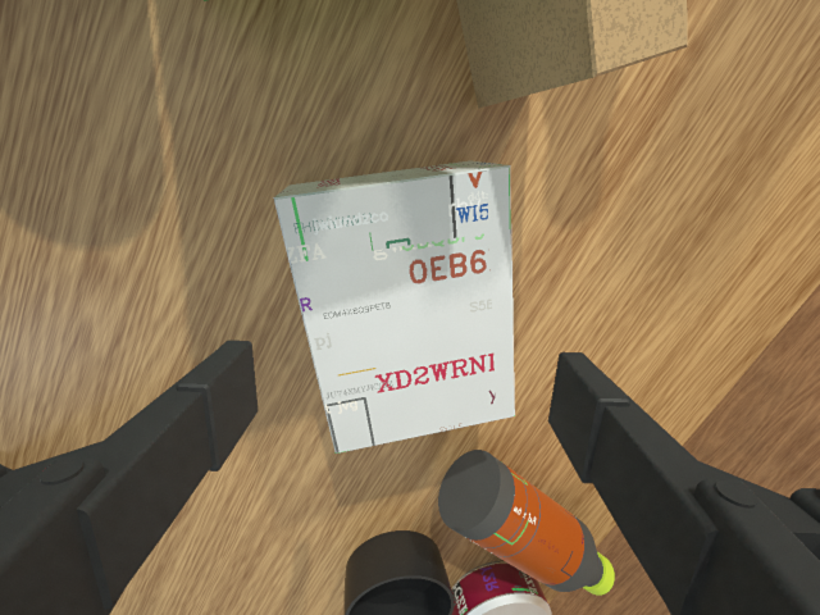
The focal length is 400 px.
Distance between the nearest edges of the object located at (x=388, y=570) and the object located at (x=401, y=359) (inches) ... 5
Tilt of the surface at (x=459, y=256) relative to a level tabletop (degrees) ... 0
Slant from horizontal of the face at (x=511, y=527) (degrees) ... 17
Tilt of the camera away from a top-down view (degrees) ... 24
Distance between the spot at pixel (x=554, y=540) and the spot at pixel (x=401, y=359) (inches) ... 7
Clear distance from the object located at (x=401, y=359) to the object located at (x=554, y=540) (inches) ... 2
